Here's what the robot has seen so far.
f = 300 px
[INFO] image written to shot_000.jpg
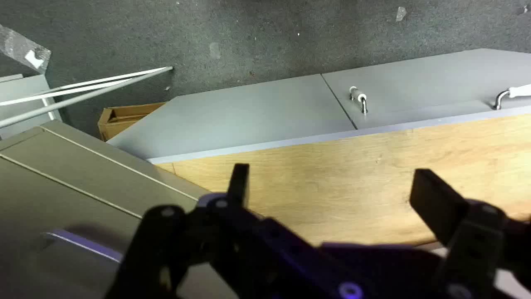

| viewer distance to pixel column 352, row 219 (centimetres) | 61.4 |
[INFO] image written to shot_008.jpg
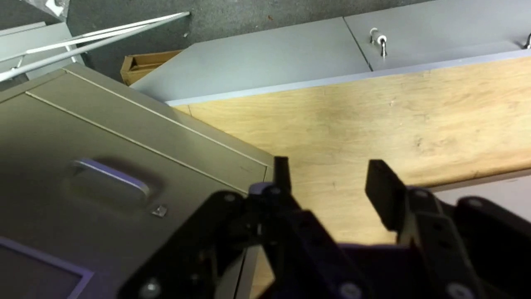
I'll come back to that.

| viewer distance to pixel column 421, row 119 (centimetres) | 56.2 |
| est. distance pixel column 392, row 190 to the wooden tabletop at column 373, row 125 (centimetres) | 47.6 |
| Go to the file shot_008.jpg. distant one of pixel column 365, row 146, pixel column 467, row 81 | pixel column 365, row 146 |
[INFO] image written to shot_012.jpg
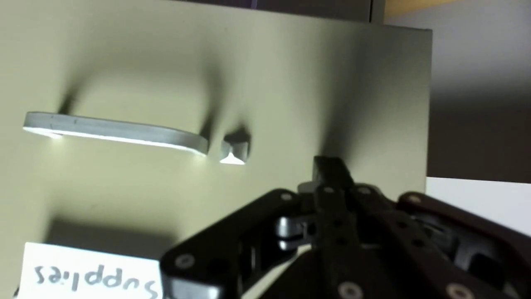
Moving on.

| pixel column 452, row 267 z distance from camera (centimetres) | 7.6 |
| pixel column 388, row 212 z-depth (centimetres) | 10.4 |
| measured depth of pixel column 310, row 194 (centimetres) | 13.2 |
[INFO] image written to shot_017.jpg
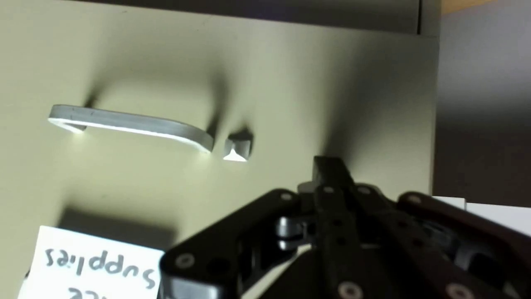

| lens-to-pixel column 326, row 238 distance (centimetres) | 9.0 |
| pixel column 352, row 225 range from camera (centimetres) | 9.6 |
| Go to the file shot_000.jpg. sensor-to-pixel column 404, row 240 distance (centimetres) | 62.4 |
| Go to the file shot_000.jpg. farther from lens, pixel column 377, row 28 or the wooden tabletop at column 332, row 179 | pixel column 377, row 28 |
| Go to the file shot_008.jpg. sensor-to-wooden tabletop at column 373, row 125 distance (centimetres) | 58.1 |
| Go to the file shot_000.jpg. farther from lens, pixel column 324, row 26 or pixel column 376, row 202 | pixel column 324, row 26 |
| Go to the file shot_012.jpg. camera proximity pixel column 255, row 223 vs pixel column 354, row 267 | pixel column 354, row 267 |
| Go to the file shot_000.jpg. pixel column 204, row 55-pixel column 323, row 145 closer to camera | pixel column 323, row 145 |
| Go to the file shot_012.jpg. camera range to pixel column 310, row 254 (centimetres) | 9.3 |
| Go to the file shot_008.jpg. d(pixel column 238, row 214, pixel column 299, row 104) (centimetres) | 48.6 |
